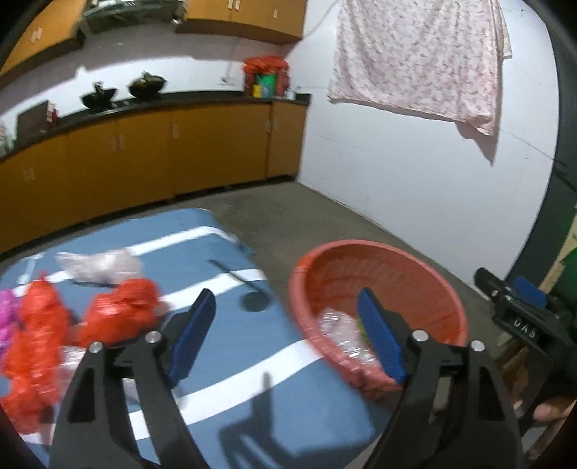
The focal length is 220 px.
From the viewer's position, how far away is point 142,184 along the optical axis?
1.269 metres

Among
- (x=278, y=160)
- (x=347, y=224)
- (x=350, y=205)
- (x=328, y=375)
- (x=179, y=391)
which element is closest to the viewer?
(x=179, y=391)

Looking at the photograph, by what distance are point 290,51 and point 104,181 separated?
2.042m

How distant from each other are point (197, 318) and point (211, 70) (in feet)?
7.307

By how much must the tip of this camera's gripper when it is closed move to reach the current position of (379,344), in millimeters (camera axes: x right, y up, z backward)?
(38, -10, 53)

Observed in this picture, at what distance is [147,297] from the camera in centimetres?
19.0

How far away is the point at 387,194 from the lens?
1392 millimetres

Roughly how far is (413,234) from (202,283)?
1.403m

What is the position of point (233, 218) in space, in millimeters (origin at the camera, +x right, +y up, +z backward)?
(-356, 118, -1430)

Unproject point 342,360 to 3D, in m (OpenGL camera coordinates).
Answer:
(0.054, -0.125, -0.193)

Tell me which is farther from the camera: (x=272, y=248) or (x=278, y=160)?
(x=278, y=160)

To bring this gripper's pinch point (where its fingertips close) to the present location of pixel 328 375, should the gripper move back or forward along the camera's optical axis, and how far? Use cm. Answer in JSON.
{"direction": "forward", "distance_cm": 5.4}

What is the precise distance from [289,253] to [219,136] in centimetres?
99.8

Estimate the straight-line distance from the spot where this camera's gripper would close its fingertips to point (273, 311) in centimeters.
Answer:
12.4

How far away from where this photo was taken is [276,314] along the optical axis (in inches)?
9.45

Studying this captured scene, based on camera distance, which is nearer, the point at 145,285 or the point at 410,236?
the point at 145,285

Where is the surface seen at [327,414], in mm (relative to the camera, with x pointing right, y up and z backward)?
(35, -158, -146)

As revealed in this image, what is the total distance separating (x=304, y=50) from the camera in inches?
60.26

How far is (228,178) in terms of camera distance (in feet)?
5.504

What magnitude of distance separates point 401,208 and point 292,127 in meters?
1.131

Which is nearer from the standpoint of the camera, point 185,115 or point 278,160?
point 185,115

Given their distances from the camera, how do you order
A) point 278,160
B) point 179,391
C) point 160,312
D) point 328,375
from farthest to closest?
point 278,160 > point 160,312 > point 328,375 > point 179,391

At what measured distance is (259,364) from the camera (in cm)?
18.6

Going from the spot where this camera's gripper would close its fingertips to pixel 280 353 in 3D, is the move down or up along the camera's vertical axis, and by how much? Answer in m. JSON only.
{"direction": "down", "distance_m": 0.081}

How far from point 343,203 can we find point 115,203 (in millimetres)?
1737

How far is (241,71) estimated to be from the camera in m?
1.690

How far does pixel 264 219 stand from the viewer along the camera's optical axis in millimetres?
1451
